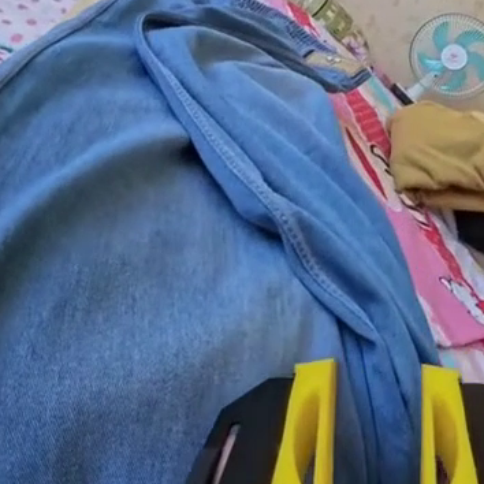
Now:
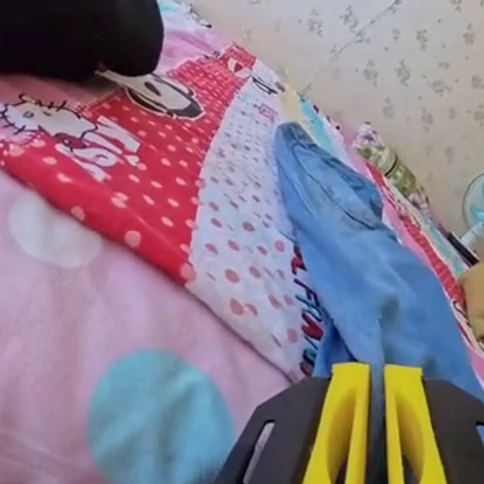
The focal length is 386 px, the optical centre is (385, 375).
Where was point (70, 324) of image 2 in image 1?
out of view
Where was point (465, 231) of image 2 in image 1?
[412, 83]
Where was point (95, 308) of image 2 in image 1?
out of view
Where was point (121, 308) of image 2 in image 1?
out of view
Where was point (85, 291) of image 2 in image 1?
out of view
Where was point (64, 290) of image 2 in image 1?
out of view
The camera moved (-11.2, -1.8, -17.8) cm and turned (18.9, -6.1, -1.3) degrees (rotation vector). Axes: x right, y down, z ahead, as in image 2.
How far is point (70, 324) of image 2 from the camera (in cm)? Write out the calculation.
Match in image 1: out of view, so can't triangulate
Depth ~ 14.0 cm
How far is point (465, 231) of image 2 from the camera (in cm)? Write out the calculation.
Match in image 1: (412, 83)
Lens distortion: too large to triangulate
Depth ~ 202.3 cm
